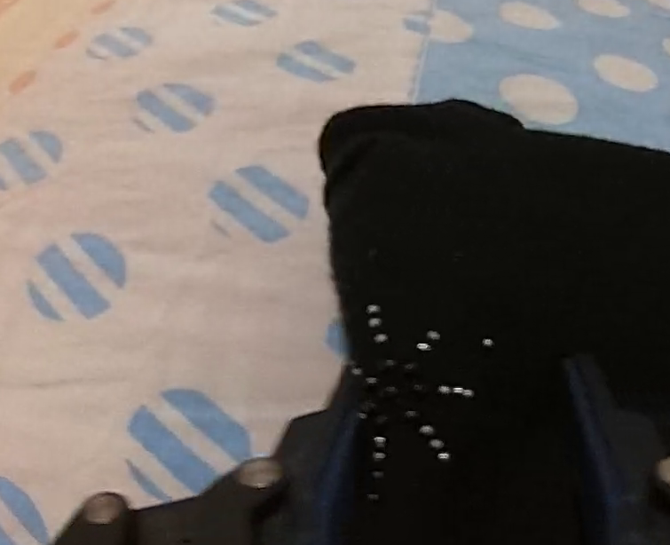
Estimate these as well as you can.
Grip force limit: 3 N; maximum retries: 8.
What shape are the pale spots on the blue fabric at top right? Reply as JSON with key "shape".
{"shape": "oval"}
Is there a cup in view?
No, there isn't.
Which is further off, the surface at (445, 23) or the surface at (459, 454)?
surface at (445, 23)
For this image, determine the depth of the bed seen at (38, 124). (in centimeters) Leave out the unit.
17.2
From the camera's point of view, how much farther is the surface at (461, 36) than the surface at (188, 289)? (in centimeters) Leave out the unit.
7.3
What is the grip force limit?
3 N
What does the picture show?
A black cloth with shiny studs lies on a white and blue patterned fabric, with dark gripper fingers at the bottom of the view.
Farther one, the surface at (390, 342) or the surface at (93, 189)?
surface at (93, 189)
